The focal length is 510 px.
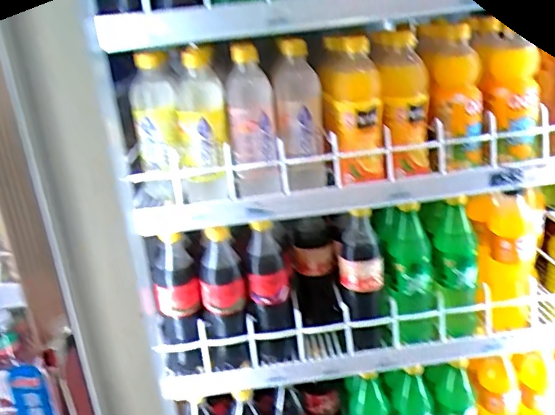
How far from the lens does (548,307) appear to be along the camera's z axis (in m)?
0.800

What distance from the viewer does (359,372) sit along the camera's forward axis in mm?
784

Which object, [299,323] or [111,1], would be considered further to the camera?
[299,323]

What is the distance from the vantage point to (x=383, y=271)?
0.778 m

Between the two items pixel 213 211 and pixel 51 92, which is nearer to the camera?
pixel 51 92

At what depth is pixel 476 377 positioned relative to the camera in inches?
34.21

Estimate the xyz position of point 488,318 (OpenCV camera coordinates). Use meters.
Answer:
(0.326, 0.171, 0.788)

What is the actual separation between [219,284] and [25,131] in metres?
0.347

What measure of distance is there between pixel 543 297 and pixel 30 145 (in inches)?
29.88

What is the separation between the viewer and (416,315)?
0.789m

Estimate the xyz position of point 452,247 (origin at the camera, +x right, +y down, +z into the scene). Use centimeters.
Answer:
(25.8, 5.8, 75.3)

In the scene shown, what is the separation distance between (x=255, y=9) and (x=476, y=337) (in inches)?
23.04

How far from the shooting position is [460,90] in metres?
0.698

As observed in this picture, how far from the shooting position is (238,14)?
664 millimetres

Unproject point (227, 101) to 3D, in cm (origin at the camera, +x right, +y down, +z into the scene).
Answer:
(-6.8, -14.5, 69.5)

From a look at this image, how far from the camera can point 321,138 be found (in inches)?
28.77

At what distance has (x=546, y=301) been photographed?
809mm

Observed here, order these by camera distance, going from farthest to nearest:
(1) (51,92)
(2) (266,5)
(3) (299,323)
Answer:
(3) (299,323), (2) (266,5), (1) (51,92)

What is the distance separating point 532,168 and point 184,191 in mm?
481

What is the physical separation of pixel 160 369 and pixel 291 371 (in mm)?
201

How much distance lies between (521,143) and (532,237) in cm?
14.8

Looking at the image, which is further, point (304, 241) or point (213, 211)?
point (304, 241)

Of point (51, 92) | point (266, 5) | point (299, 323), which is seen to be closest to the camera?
point (51, 92)
